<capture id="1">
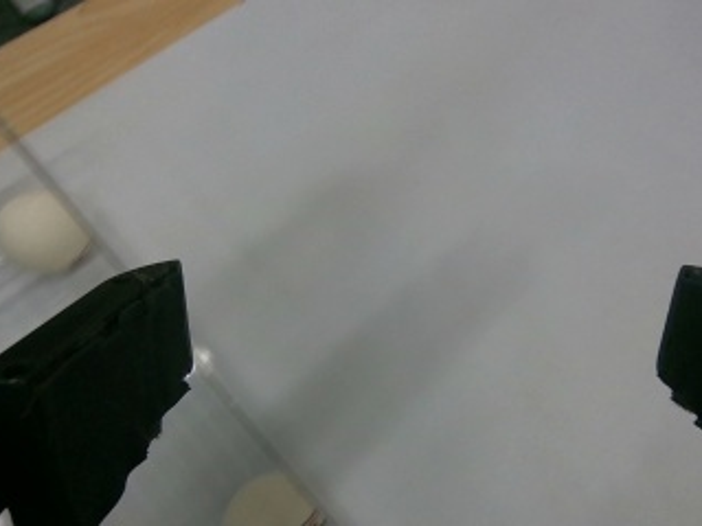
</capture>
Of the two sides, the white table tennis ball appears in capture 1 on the left.
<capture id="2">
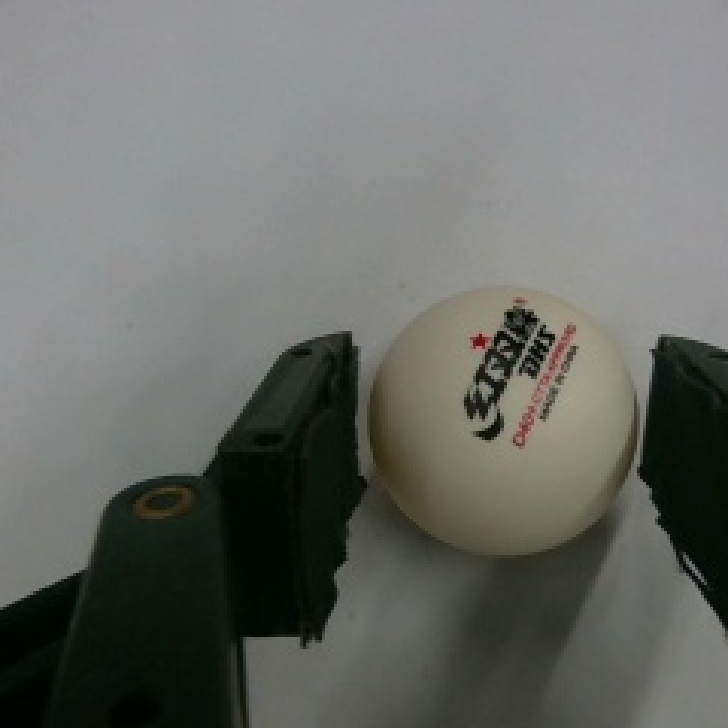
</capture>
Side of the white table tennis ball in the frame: right.
